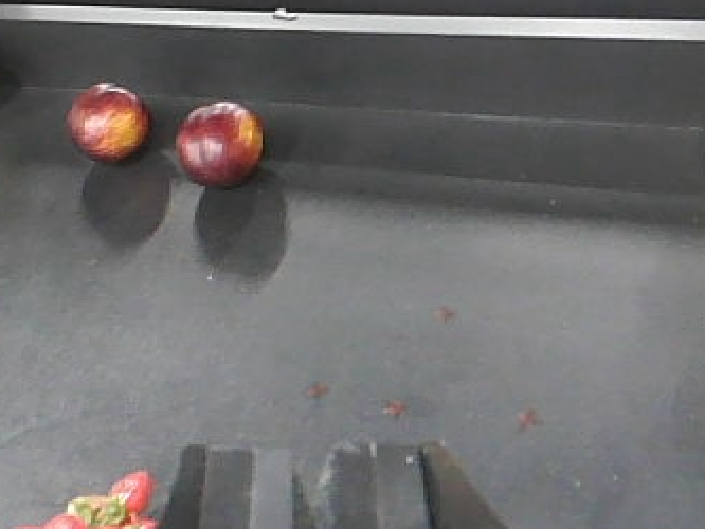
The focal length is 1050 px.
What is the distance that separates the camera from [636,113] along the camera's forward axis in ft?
2.452

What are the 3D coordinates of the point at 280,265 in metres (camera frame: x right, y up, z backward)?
(-0.049, 0.000, -0.703)

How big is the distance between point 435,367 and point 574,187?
0.600 ft

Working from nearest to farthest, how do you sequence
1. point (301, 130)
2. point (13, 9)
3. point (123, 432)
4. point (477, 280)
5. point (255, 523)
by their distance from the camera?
point (255, 523) → point (123, 432) → point (477, 280) → point (301, 130) → point (13, 9)

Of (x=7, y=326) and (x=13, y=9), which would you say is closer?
(x=7, y=326)

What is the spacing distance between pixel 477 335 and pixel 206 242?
8.48 inches

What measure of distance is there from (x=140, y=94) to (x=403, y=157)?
26.5 cm

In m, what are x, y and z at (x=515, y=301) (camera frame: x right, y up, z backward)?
(0.100, -0.022, -0.644)

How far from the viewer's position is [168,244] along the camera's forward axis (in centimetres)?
74.0

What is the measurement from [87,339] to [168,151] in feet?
0.673

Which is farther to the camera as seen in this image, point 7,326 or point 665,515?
point 7,326

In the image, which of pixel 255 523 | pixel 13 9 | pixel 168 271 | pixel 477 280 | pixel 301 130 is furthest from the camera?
pixel 13 9

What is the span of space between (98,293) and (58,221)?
0.326 ft

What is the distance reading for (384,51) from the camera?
0.784 meters

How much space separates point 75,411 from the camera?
0.633 meters

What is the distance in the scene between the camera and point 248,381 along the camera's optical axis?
0.628 metres

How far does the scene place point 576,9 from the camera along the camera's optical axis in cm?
83.1

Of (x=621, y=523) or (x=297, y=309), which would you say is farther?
(x=297, y=309)

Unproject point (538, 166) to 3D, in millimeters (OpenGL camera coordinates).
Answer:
(131, 70, -738)

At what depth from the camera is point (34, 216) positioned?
79.2cm

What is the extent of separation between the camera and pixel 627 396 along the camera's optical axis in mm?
576

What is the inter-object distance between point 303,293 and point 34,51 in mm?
396

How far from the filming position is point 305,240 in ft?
2.361
